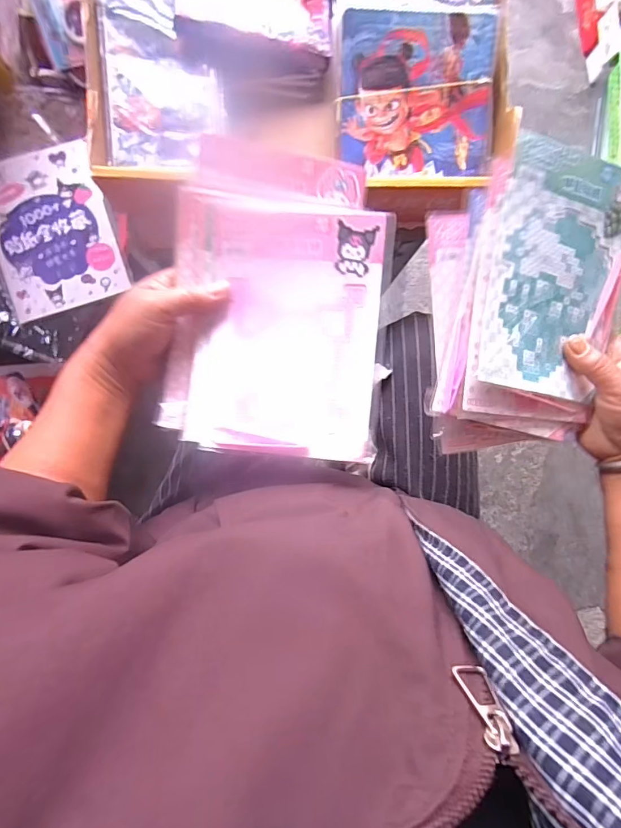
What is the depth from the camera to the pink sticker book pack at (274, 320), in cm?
33.3
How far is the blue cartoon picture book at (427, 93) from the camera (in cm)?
41.1
